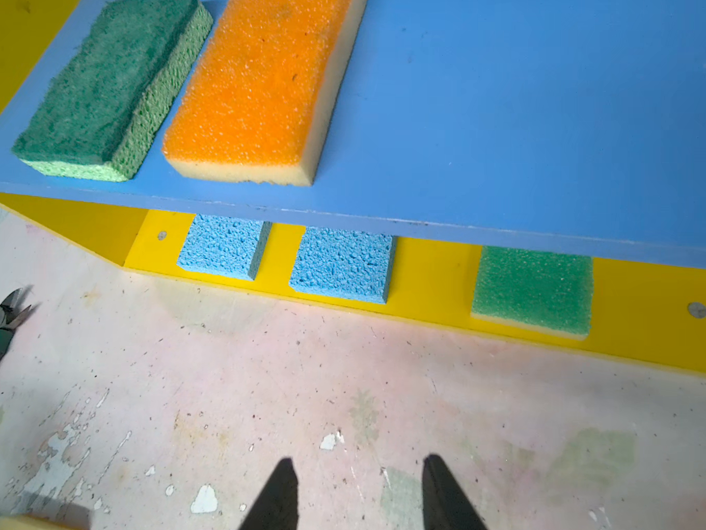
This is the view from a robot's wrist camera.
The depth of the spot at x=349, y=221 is 6 in.
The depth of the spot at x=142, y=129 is 7 in.
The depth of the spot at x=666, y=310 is 9 in.
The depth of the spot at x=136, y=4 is 9 in.
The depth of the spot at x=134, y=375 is 12 in.
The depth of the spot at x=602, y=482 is 8 in.
